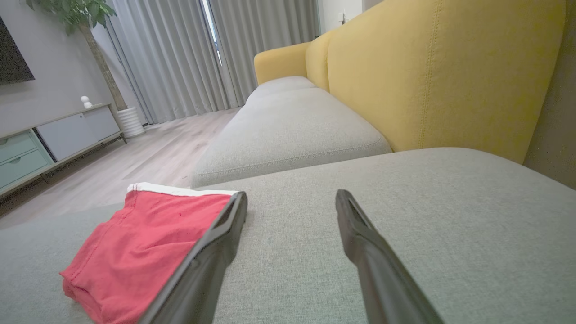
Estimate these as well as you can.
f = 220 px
the spot at (x=87, y=31) distance to camera: 239 centimeters.
the spot at (x=428, y=29) depth from viewpoint: 42 centimeters.
the spot at (x=502, y=253)–the spot at (x=469, y=215) distance: 5 centimeters.
deeper object, the spot at (x=59, y=224) vs the spot at (x=52, y=17): The spot at (x=52, y=17).
the spot at (x=502, y=253) or the spot at (x=469, y=215) in front: The spot at (x=502, y=253).
viewer distance to the spot at (x=188, y=236): 23 centimeters.
3D distance between the spot at (x=428, y=29) and the spot at (x=188, y=236): 55 centimeters.
